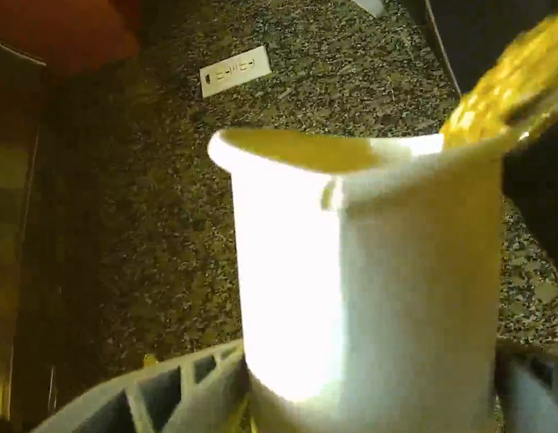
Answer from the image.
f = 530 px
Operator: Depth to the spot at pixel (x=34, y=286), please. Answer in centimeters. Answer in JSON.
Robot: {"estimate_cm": 67.0}
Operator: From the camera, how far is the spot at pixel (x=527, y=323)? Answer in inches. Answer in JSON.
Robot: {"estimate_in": 18.7}
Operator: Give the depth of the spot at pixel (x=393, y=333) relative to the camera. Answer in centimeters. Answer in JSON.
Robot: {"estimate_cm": 8.5}
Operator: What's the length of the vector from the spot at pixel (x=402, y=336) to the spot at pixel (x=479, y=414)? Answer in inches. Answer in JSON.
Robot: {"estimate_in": 1.2}
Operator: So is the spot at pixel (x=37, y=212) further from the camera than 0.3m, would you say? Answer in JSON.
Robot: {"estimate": true}
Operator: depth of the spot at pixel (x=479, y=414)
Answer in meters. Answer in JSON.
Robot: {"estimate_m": 0.098}
